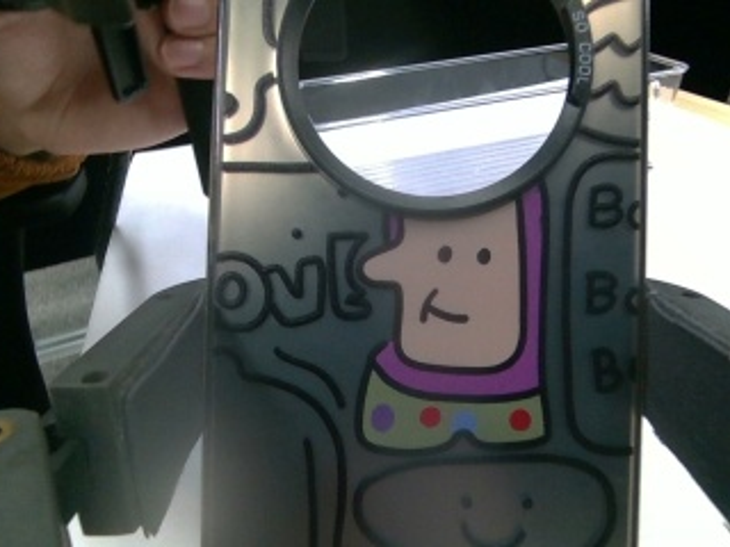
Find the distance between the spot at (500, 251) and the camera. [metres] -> It's roughly 0.075 metres from the lens.
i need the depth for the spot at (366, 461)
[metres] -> 0.077 metres from the camera.
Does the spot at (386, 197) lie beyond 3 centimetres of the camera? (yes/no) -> Yes
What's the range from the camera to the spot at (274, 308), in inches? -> The depth is 3.1 inches.
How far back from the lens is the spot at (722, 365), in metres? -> Depth: 0.067 metres.
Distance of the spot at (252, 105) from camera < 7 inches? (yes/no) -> Yes
